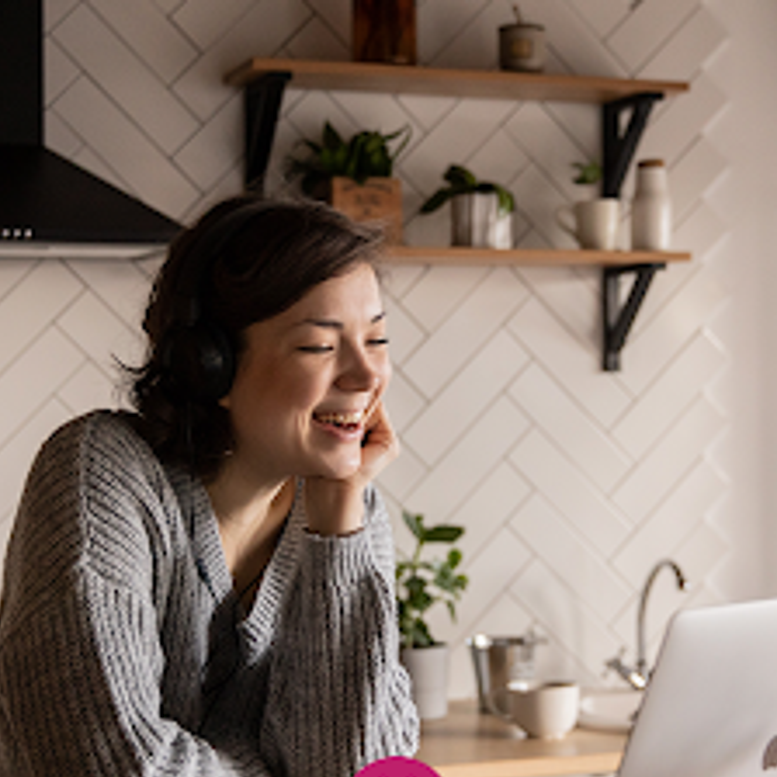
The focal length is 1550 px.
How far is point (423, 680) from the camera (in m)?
2.785
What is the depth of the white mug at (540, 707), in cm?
265.8
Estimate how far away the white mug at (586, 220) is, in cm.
296.1
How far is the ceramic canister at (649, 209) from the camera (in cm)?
299.2
